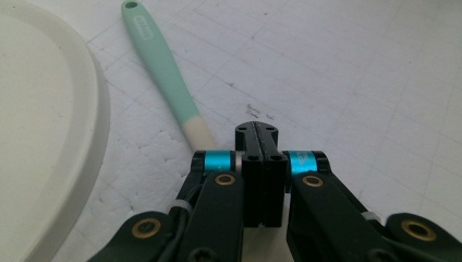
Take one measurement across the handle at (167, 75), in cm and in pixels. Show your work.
Real span ≈ 1.5 cm
Endpoints: (154, 82), (178, 70)
Span in the image = √((178 - 154)² + (82 - 70)²) = 27 px
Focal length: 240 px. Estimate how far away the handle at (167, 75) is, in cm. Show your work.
Depth = focal length · real span / span in the image = 240 · 1.5 / 27 = 13.3 cm
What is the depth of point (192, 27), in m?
0.16
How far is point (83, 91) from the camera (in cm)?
11.6
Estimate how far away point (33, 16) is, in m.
0.14
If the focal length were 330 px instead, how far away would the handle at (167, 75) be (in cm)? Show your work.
Depth = focal length · real span / span in the image = 330 · 1.5 / 27 = 18.3 cm
